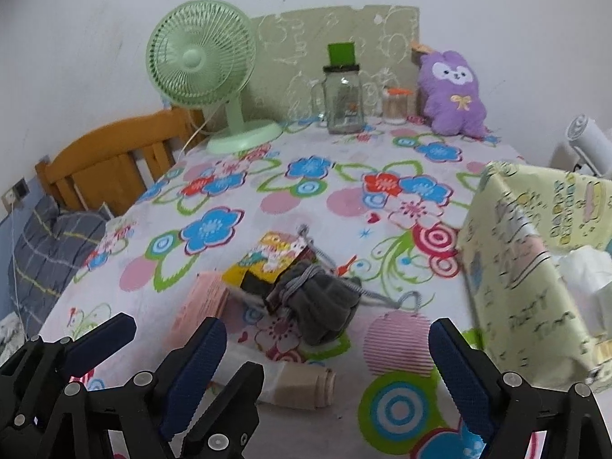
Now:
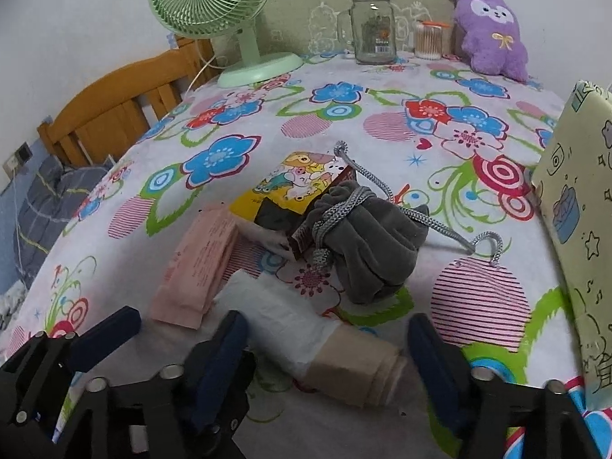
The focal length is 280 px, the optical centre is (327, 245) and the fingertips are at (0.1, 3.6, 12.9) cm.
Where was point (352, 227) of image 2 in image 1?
[305, 294]
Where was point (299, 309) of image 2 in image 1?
[270, 349]
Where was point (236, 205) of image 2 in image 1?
[226, 275]
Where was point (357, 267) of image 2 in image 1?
[308, 320]
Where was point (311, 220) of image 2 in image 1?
[278, 288]
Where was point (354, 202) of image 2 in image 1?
[306, 276]
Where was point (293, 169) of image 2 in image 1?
[268, 247]
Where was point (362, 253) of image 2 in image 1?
[311, 312]
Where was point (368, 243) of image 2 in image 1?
[315, 305]
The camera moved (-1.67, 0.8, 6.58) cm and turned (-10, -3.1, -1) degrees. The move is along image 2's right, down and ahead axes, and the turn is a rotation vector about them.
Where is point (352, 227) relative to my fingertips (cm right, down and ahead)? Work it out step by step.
Match in image 1: (305, 294)
Lens distortion: small
Corrected for the turn = (305, 294) rotated by (10, 3.1, 1) degrees = (320, 244)
Shift in x = 320 - 352 = -32 px
Pixels from centre = 320 - 327 = -7 px
Depth = (focal length · move right - pixels from centre · move ahead) / shift = (280 · (-1.67) - (-7) · 6.58) / (-32) = (-467.6 - (-46.06)) / (-32) = -421.54 / (-32) = 13.2 cm
Right of the camera = (x - centre x) · depth / focal length = (352 - 327) · 13.2 / 280 = 1.2 cm
Down from the camera = (y - centre y) · depth / focal length = (227 - 245) · 13.2 / 280 = -0.8 cm
From the fingertips = (right, down, depth) - fingertips = (1.2, -0.8, 13.2) - (0.1, 3.6, 12.9) = (1.1, -4.4, 0.3) cm
Would the fingertips close on that exact spot? no
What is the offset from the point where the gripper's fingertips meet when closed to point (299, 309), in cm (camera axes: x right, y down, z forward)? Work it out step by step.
Match in image 1: (270, 349)
Lens distortion: too large to triangulate
Depth ≈ 12.3 cm
Right of the camera = (x - centre x) · depth / focal length = (299 - 327) · 12.3 / 280 = -1.2 cm
Down from the camera = (y - centre y) · depth / focal length = (309 - 245) · 12.3 / 280 = 2.8 cm
From the fingertips = (right, down, depth) - fingertips = (-1.2, 2.8, 12.3) - (0.1, 3.6, 12.9) = (-1.3, -0.8, -0.6) cm
Would the fingertips close on that exact spot? yes
